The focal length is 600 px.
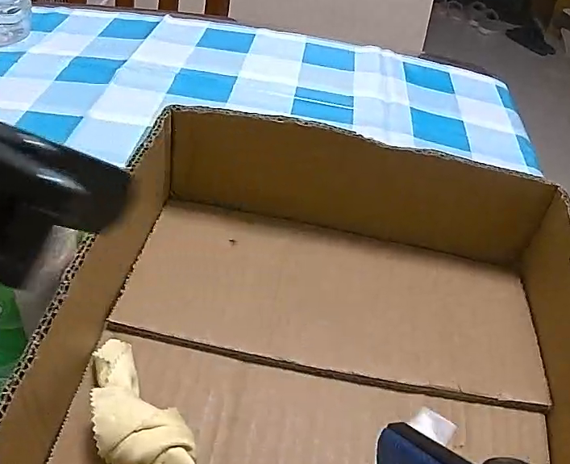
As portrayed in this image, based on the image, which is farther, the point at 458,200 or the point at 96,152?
the point at 96,152

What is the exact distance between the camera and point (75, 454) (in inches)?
9.40

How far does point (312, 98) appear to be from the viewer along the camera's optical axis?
1.769 feet

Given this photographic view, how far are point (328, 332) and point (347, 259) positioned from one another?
0.061 metres

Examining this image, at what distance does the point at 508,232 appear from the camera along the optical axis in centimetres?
36.8

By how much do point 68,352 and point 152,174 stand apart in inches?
4.86

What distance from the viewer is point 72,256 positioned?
24.5 cm

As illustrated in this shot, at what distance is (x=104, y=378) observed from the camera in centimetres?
25.8

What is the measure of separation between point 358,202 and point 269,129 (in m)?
0.072

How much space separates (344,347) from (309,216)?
0.101 meters

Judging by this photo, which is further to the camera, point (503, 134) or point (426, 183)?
point (503, 134)

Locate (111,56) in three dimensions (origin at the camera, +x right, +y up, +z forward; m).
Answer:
(-0.167, 0.178, 0.562)

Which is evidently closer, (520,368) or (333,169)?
(520,368)

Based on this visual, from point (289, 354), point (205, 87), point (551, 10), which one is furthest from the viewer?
point (551, 10)

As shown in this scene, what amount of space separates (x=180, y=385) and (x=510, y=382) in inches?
6.86

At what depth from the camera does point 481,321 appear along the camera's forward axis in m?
0.338

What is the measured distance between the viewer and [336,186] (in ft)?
1.197

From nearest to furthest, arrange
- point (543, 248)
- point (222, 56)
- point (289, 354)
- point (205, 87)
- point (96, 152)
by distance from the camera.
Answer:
point (289, 354)
point (543, 248)
point (96, 152)
point (205, 87)
point (222, 56)

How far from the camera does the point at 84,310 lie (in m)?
0.258

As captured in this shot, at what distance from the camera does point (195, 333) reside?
302mm

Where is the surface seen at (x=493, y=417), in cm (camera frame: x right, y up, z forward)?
(11.0, -9.2, 28.6)

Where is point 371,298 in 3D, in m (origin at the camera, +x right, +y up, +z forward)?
(0.050, -0.038, 0.341)

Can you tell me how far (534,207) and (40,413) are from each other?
0.303 meters
